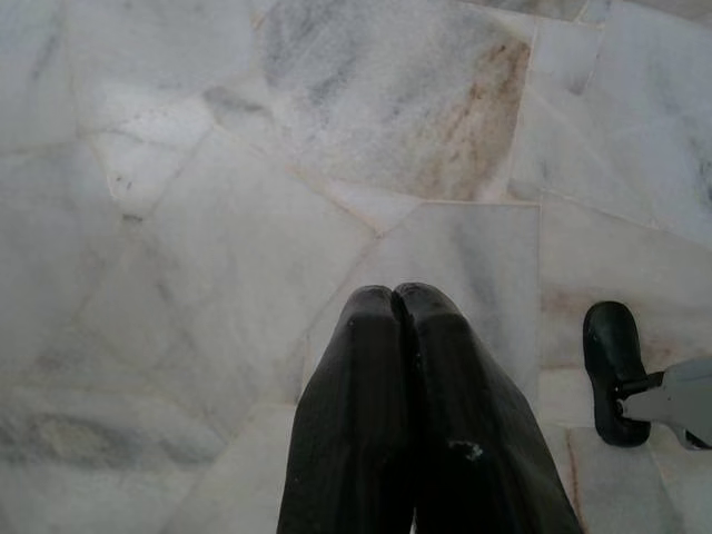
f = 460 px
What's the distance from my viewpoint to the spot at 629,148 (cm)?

About 66.1 centimetres

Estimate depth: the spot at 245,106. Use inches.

About 27.6 inches

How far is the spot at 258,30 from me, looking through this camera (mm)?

About 708 millimetres

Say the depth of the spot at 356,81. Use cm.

About 69.0 centimetres

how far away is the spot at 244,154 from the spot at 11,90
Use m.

About 0.416 metres

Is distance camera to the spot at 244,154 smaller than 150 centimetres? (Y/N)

Y

